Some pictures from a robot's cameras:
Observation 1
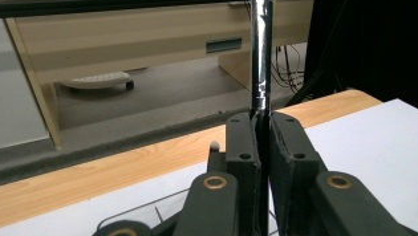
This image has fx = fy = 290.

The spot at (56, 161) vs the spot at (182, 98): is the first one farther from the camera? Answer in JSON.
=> {"estimate": false}
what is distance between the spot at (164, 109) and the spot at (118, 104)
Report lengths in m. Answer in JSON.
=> {"estimate_m": 0.29}
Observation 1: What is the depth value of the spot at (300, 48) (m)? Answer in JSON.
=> {"estimate_m": 2.02}
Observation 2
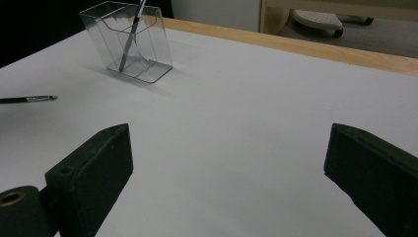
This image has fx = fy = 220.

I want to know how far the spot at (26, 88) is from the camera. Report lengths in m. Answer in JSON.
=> {"estimate_m": 0.38}
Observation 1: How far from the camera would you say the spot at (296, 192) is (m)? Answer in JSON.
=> {"estimate_m": 0.08}
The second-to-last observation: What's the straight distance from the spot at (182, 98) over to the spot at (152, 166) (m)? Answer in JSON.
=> {"estimate_m": 1.40}
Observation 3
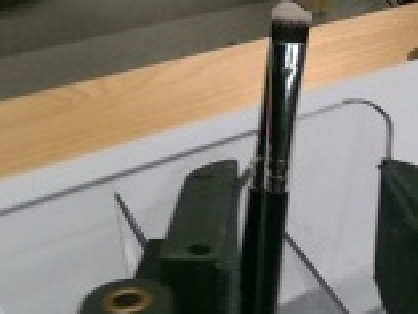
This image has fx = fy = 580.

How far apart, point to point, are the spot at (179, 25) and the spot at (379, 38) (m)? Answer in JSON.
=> {"estimate_m": 1.27}
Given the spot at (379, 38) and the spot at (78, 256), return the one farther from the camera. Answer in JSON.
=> {"estimate": "spot at (379, 38)"}
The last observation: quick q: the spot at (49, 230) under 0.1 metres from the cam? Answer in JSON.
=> {"estimate": false}
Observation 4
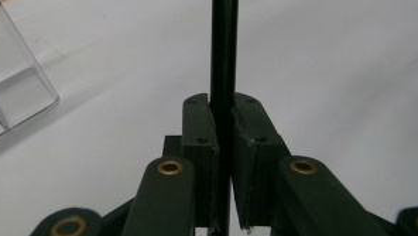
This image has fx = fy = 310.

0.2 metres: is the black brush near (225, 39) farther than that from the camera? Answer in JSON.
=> {"estimate": false}
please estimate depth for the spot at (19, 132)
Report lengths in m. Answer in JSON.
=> {"estimate_m": 0.22}
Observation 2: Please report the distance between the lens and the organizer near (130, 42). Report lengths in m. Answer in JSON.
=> {"estimate_m": 0.31}
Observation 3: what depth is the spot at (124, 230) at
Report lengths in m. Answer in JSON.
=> {"estimate_m": 0.16}
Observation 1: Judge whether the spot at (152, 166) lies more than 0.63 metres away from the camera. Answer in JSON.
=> {"estimate": false}
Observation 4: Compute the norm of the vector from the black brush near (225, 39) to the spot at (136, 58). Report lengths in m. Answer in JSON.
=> {"estimate_m": 0.19}
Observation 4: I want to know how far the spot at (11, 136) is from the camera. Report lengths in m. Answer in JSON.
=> {"estimate_m": 0.21}
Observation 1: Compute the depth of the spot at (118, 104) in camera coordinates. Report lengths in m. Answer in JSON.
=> {"estimate_m": 1.77}
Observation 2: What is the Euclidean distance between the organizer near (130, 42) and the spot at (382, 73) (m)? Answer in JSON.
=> {"estimate_m": 0.37}
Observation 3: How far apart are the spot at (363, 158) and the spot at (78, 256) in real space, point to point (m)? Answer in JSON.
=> {"estimate_m": 0.09}
